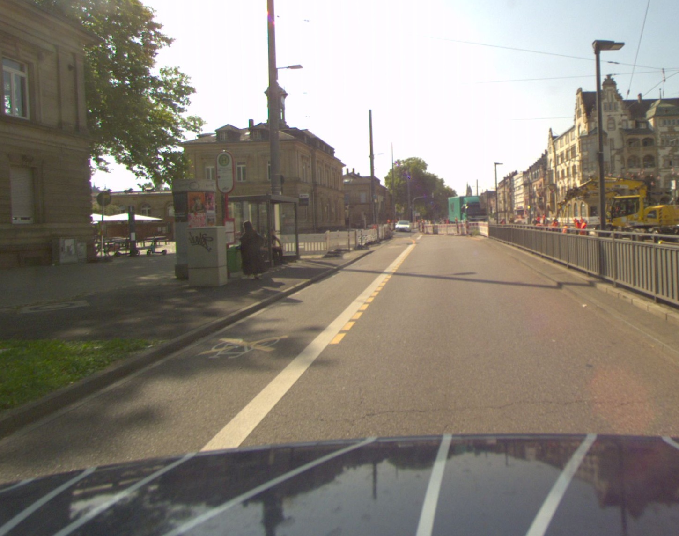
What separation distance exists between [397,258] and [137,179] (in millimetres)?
19625

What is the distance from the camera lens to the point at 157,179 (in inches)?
1170

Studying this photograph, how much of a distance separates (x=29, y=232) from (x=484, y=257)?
55.2 feet

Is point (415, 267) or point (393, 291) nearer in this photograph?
point (393, 291)

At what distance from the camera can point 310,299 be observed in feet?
33.9

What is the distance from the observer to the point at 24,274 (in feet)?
58.6

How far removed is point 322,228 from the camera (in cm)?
5349

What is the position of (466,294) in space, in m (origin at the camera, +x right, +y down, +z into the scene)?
(2.80, 0.58, 8.88)

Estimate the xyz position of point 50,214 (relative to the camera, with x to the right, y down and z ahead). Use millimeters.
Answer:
(-10501, -2248, 19682)

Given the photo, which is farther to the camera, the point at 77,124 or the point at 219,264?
the point at 77,124

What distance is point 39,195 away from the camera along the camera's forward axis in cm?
1935

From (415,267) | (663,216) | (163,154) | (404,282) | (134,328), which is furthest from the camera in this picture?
(163,154)

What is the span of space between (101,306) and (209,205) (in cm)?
399

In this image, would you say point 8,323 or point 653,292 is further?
point 8,323

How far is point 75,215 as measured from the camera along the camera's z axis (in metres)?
20.7

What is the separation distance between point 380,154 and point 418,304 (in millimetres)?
39065

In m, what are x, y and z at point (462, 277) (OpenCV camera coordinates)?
(3.51, 0.29, 11.46)

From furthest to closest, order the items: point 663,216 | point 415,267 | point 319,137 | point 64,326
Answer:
point 319,137, point 663,216, point 415,267, point 64,326

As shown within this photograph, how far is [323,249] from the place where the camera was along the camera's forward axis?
63.4 feet

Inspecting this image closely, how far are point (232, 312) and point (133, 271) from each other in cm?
991

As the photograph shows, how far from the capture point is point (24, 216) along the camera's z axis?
1918cm

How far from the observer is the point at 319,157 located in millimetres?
53020

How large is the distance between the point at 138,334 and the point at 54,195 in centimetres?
1490
